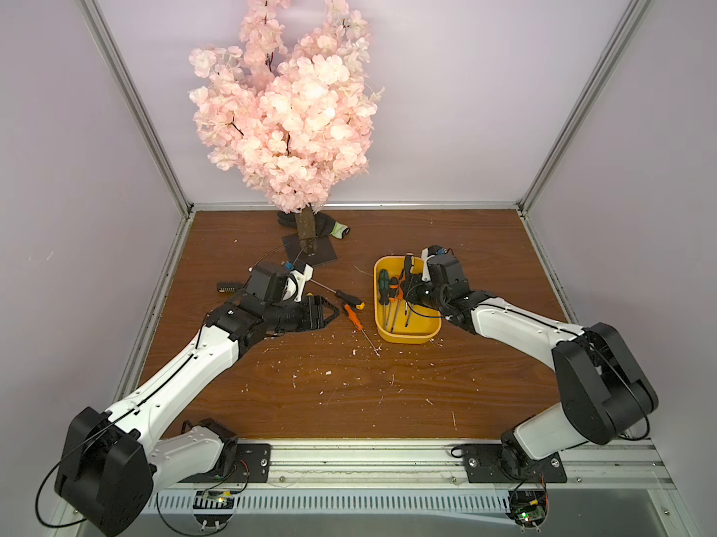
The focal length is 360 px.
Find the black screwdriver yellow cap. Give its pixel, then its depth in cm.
(360, 306), 96.6 cm
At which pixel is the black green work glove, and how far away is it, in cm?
(326, 226), 115.5 cm
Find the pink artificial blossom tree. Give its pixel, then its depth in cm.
(295, 117), 62.3 cm
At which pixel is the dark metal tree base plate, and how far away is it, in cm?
(324, 252), 111.3 cm
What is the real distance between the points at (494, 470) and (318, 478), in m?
0.362
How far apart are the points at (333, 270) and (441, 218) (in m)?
0.423
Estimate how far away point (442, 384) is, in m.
0.858
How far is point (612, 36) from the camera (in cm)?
83.8
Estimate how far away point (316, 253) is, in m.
1.106
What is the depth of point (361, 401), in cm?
83.3
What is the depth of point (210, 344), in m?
0.533
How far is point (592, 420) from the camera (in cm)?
44.4
